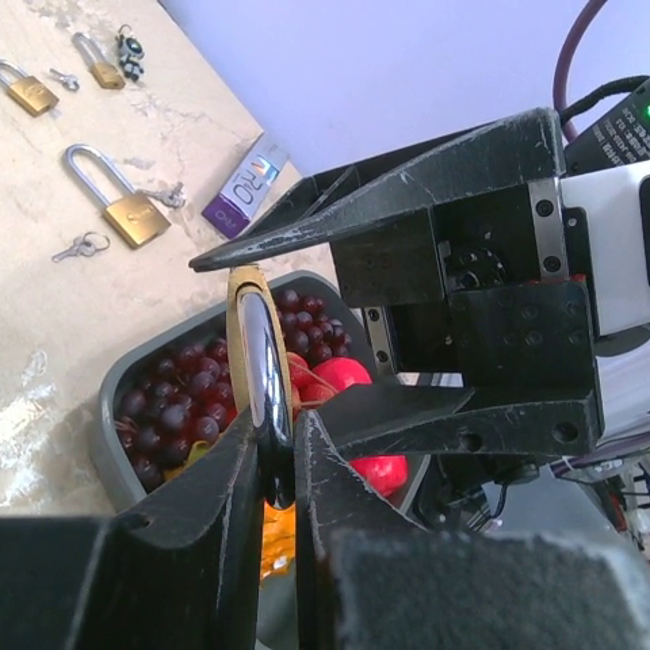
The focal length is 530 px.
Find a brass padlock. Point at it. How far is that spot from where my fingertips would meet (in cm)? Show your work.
Where the fingertips would meet: pixel (281, 416), depth ≈ 14.8 cm
Brass padlock: pixel (107, 75), depth ≈ 58.9 cm
Ahead = object depth - fingertip depth = 58.9 - 14.8 = 44.1 cm
Right of the fingertips ≈ -22.1 cm
Down from the fingertips ≈ -31.1 cm
Straight-line distance = √(ahead² + right² + down²) = √(44.1² + (-22.1)² + (-31.1)²) = 58.3 cm
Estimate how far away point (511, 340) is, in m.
0.196
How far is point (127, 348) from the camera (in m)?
0.449
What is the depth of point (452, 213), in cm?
19.9
